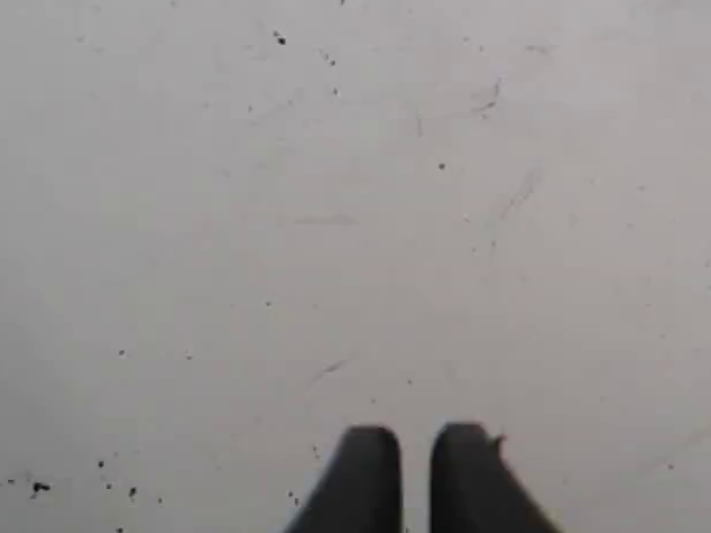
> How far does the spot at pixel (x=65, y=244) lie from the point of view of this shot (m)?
0.241 m.
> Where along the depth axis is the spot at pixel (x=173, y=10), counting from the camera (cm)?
23.9 cm.
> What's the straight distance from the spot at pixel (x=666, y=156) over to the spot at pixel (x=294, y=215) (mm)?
95 mm.
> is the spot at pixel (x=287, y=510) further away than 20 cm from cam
Yes.
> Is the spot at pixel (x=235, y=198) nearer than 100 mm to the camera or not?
No.
